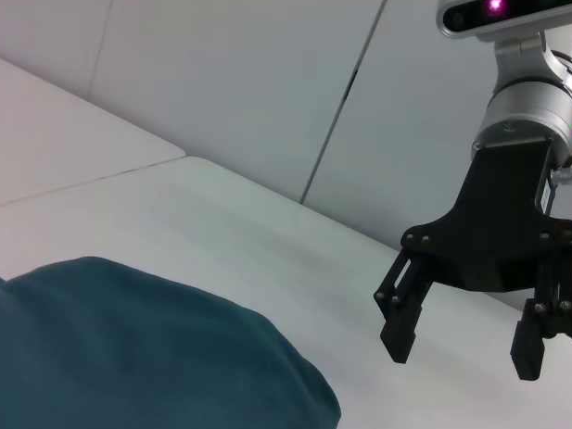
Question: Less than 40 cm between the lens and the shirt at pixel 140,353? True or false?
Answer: true

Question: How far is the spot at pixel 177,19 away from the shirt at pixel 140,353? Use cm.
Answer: 61.9 cm

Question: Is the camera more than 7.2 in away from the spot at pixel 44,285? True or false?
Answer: true

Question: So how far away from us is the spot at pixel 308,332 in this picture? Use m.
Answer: 0.497 m

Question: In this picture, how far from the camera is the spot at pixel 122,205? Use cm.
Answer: 59.4 cm

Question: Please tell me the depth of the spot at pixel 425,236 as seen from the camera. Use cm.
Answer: 33.5 cm

